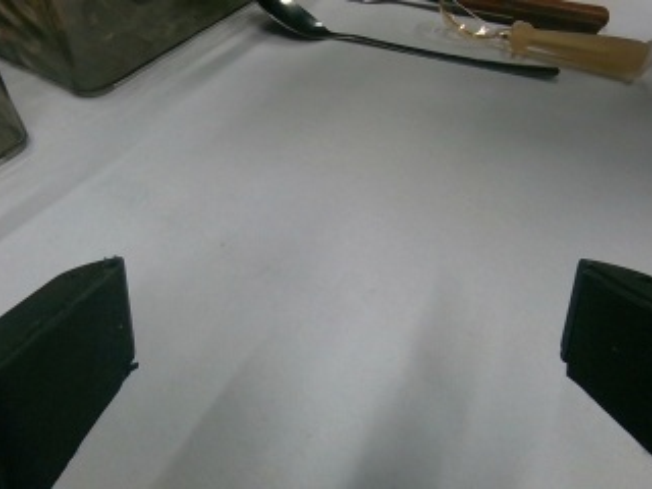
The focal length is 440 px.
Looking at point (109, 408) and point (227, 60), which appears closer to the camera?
point (109, 408)

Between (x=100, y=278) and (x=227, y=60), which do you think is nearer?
(x=100, y=278)

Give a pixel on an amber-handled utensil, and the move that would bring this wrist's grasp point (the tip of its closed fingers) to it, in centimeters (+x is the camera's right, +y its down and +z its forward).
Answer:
[579, 51], offset (14.6, -12.3, 15.5)

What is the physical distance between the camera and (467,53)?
10.67 inches

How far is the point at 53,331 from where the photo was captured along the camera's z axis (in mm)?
63

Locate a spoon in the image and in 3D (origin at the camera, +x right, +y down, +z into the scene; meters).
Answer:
(304, 21), at (-0.012, -0.126, 0.249)

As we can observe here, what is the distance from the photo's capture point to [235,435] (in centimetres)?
11.9

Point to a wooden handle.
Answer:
(538, 13)

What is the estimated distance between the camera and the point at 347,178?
0.189 meters

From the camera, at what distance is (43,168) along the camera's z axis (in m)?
0.170

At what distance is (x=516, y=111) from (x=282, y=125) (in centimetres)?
12.7

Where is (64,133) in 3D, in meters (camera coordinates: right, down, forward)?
(-0.112, -0.047, 0.183)

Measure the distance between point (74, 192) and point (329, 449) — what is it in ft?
0.429

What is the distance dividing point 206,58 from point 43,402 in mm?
213

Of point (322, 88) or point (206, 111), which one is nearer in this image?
point (206, 111)

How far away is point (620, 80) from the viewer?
272 millimetres

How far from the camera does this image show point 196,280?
0.485ft

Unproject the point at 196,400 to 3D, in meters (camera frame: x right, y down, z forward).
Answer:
(-0.037, 0.044, 0.123)

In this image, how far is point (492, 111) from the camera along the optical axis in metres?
0.235

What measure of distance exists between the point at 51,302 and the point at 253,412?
7.2 centimetres
